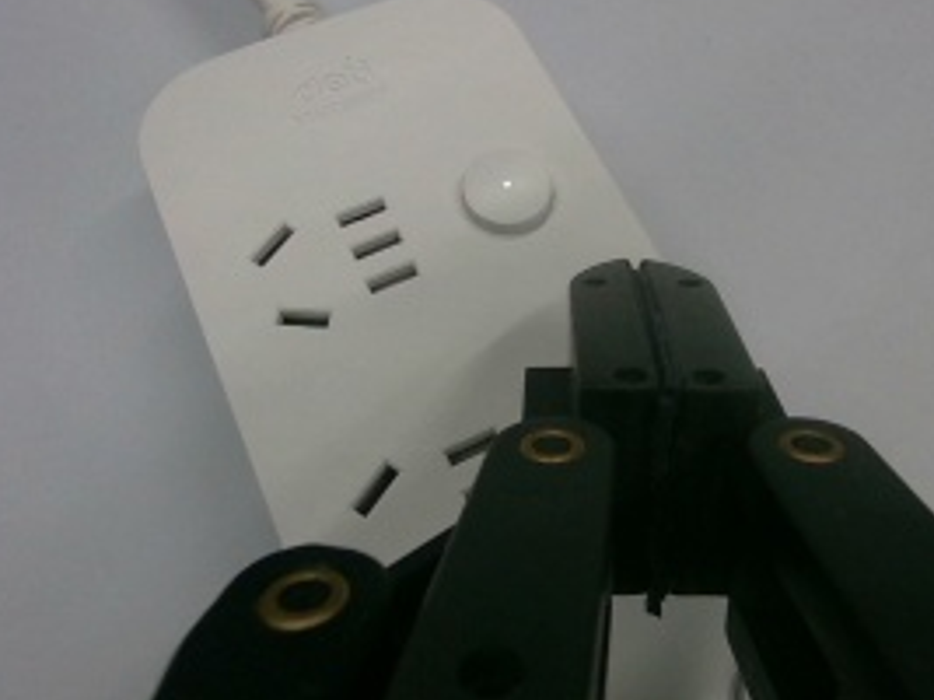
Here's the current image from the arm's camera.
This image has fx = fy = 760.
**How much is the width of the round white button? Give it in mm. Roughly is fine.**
15 mm

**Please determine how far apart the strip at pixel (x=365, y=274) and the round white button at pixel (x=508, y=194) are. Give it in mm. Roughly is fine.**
26 mm

